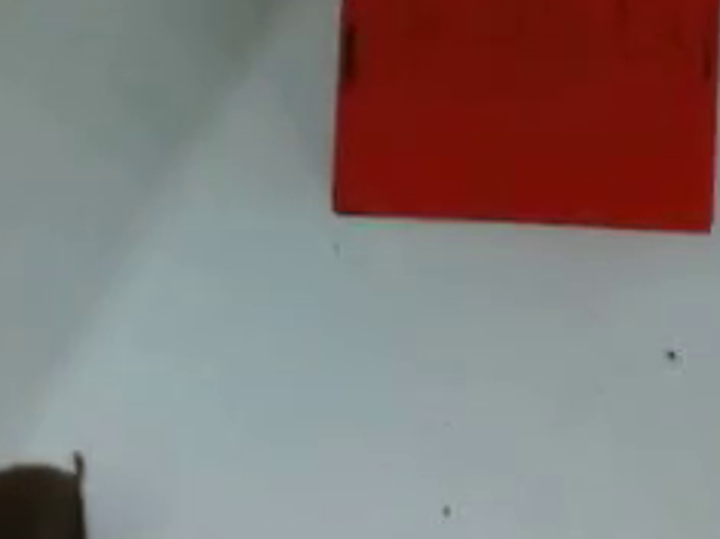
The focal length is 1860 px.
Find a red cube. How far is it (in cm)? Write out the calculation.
Location: (528, 4)
Opposite edges: (341, 34), (717, 52)
Span in the image = √((717 − 341)² + (52 − 34)²) = 376 px
True span ≈ 4.8 cm
Depth = focal length × true span ÷ span in the image = 1860 × 4.8 ÷ 376 = 23.7 cm
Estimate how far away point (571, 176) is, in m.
0.239
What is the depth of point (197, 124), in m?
0.295
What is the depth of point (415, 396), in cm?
28.8
